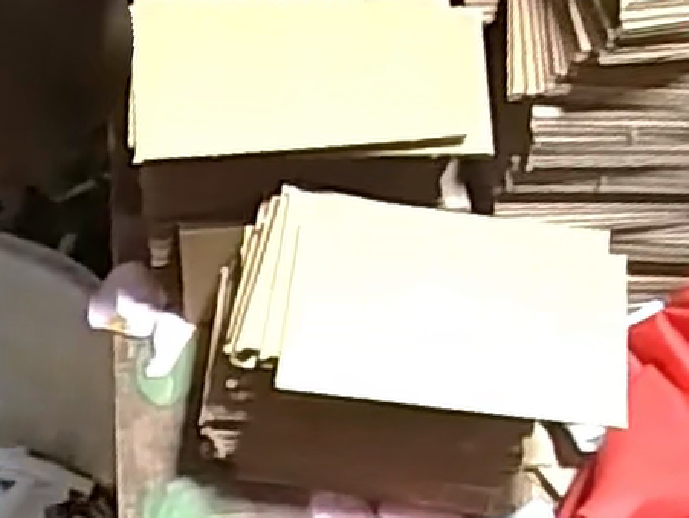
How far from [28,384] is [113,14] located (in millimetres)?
597

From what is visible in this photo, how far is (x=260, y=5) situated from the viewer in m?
0.536

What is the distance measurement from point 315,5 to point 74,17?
1.193 meters

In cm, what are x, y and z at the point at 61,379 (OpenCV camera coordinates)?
(-30.7, 13.1, 125.8)

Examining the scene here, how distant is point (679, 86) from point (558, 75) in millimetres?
51

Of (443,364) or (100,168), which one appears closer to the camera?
(443,364)

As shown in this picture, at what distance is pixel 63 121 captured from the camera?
63.60 inches

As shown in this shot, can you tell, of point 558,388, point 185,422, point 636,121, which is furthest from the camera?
point 185,422

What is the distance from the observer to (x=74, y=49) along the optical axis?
1.641 m

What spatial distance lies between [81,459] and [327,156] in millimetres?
944

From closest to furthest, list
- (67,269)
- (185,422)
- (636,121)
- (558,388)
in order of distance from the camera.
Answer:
(558,388) < (636,121) < (185,422) < (67,269)

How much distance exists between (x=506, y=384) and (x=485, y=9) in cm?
19.7

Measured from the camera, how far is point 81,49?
1.640m

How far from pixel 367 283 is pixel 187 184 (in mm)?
94

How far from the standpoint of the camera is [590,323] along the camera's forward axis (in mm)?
472

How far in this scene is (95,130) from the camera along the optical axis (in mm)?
1580

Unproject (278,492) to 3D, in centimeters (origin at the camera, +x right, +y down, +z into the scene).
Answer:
(-3.2, 11.4, 56.4)

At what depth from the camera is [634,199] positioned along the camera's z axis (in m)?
0.550

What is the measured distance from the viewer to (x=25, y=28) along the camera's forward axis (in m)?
1.728

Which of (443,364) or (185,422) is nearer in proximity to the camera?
(443,364)

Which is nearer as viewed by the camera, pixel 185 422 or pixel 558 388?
pixel 558 388

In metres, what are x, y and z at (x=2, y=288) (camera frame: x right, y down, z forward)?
(-0.334, 0.029, 1.136)

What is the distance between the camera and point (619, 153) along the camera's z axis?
522 mm
